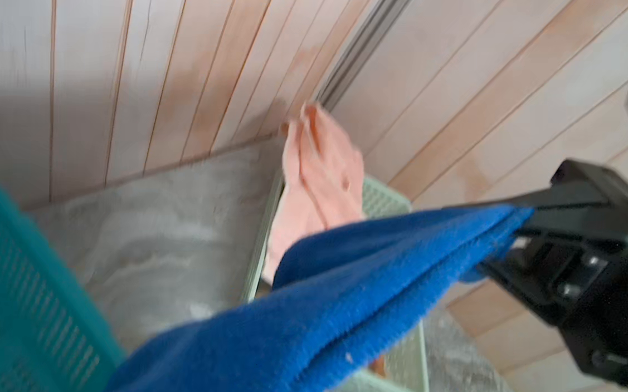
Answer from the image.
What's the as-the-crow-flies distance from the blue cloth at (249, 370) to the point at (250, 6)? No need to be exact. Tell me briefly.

Estimated: 48 cm.

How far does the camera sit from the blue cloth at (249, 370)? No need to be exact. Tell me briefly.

Approximately 8 cm.

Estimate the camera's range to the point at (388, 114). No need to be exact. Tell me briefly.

78 cm or so.

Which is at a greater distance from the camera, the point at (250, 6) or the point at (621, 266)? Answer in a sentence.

The point at (250, 6) is further away.

